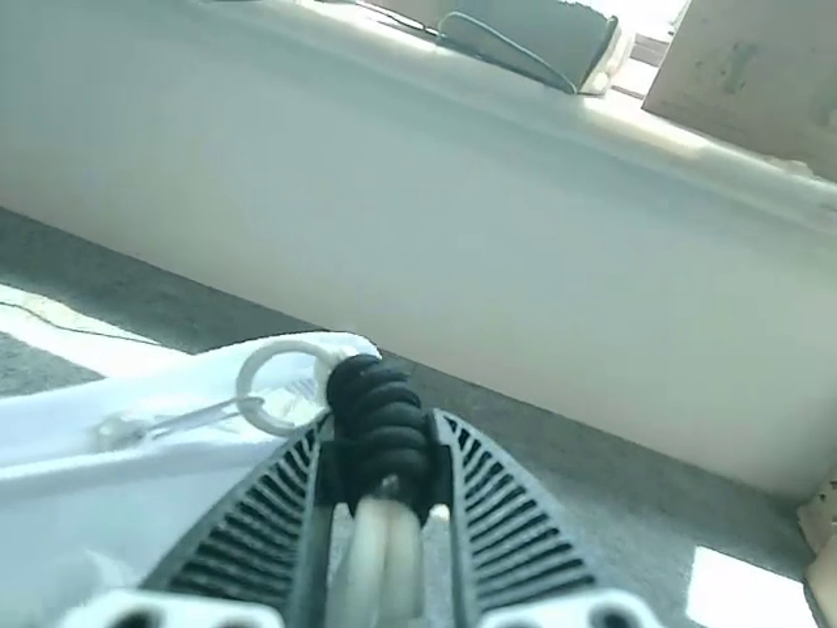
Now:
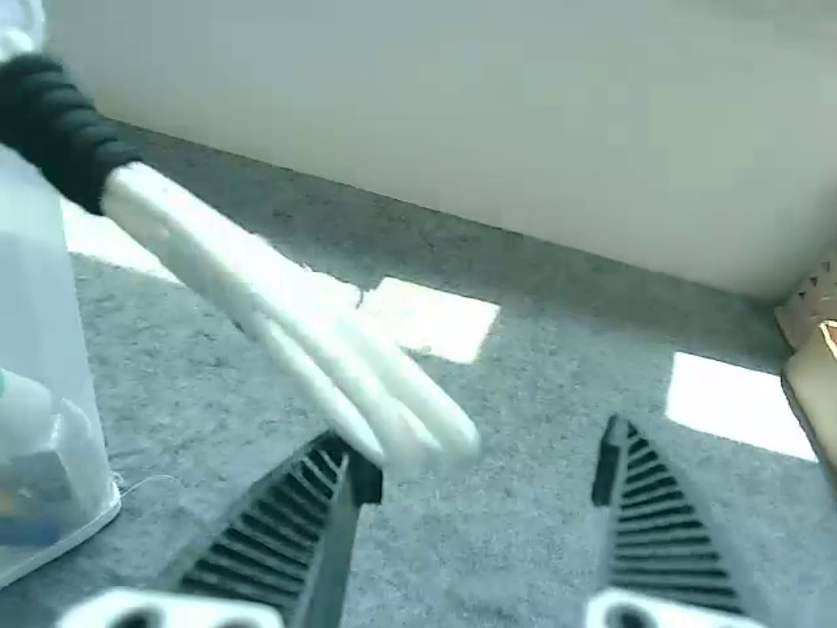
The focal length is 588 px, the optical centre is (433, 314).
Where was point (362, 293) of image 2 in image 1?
hidden
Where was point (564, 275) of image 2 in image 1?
[586, 455]
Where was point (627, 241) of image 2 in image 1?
[648, 427]
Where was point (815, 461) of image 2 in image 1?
out of view
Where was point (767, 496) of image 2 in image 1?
out of view
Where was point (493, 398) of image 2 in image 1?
hidden
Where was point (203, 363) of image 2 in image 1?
hidden
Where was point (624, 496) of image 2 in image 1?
on the gripper
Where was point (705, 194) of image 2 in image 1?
[722, 391]
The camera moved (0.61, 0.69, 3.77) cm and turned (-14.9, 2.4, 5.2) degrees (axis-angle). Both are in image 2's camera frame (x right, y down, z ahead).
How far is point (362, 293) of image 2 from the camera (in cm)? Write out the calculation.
Same point in image 1: hidden, so can't triangulate
Estimated depth ≈ 40.3 cm
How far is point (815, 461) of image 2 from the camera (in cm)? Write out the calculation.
Same point in image 1: out of view, so can't triangulate
Estimated depth ≈ 38.8 cm
